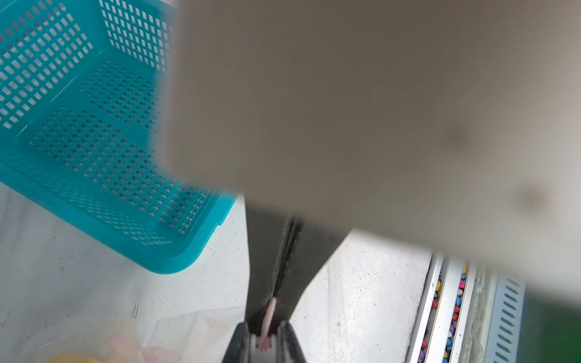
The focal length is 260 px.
Is the surface at [45, 120] nearer the camera than the small white slider at [265, 362], or is it the reverse? Tell me briefly.

That would be the small white slider at [265, 362].

camera to the surface at [163, 7] distance pls
Tell me briefly.

It's roughly 13.2 in from the lens.

How far is the surface at [49, 46] from me, looking through this camera? Tell me briefly.

The depth is 13.2 in.

Distance of the surface at [309, 338] from camera < 20 in?

Yep

